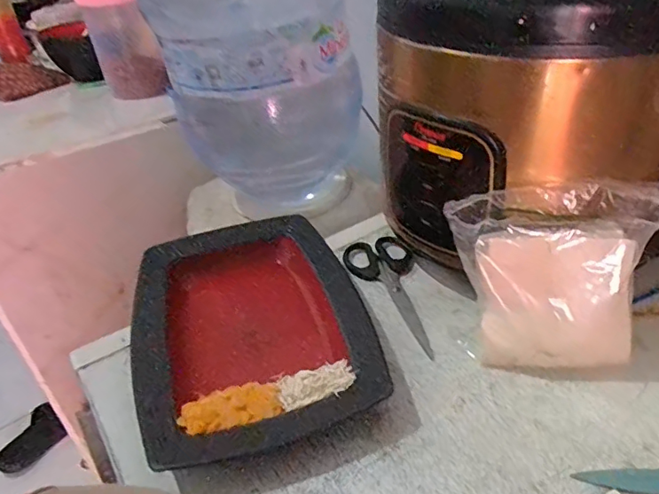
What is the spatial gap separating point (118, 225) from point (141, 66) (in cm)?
34.7

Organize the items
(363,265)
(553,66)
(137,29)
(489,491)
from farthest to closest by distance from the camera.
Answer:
(137,29) > (363,265) > (553,66) > (489,491)

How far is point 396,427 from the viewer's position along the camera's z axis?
1.120 feet

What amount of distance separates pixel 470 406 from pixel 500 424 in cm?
2.2

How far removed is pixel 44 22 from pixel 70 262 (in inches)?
21.06

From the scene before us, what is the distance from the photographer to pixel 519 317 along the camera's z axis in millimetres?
349

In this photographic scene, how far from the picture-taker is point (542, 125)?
1.294 feet

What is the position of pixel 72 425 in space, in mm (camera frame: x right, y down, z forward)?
(-478, 332, 974)

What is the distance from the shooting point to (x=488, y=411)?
0.34m

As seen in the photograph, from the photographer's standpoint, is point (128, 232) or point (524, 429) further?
point (128, 232)

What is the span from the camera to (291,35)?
55.8 centimetres

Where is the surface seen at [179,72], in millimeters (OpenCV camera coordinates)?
(-181, -211, 628)

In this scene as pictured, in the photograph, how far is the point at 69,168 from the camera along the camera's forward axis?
2.566ft

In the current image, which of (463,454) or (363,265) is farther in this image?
(363,265)

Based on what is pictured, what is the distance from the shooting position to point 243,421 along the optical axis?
12.98 inches

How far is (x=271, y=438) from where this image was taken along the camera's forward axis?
0.33 metres

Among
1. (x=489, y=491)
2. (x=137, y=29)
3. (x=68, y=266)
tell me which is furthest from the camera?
(x=137, y=29)

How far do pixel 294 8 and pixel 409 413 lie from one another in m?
0.43

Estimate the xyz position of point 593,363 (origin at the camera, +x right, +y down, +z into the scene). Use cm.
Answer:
(18.4, 8.1, 35.1)

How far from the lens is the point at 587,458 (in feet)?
1.01

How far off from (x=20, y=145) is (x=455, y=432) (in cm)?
98.2

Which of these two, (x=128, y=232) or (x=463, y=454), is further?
(x=128, y=232)

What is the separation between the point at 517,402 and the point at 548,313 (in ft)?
0.21
